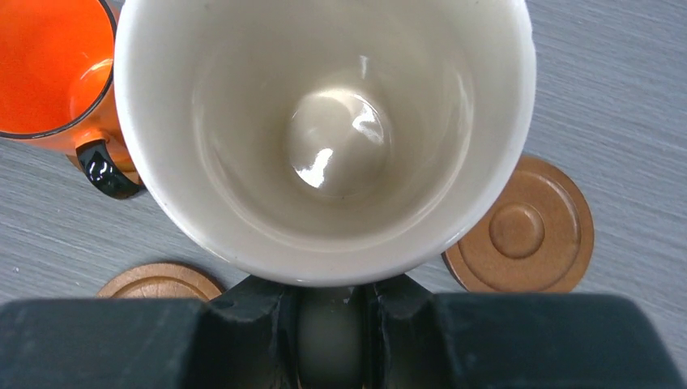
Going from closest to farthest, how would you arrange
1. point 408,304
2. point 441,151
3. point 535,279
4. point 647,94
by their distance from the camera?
point 408,304
point 441,151
point 535,279
point 647,94

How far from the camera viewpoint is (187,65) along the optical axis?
8.9 centimetres

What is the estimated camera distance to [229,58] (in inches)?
4.09

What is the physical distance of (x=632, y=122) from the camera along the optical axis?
26.5 cm

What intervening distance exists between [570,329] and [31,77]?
286 millimetres

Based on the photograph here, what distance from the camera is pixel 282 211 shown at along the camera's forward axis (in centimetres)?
11.1

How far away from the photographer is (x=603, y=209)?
25.9 centimetres

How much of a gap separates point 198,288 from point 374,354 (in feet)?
0.64

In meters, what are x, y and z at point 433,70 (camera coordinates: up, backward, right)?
(0.039, -0.106, 0.029)

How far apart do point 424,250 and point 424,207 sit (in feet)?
0.05

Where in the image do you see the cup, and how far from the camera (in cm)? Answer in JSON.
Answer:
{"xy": [324, 130], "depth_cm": 15.3}

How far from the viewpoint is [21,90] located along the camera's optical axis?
20.3 cm

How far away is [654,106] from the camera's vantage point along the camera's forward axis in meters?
0.27

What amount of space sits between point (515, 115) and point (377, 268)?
45 millimetres

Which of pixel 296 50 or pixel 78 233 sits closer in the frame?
pixel 296 50

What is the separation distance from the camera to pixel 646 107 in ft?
0.87

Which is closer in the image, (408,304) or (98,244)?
(408,304)

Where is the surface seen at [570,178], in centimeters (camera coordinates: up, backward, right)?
(1.5, -26.0, 17.4)
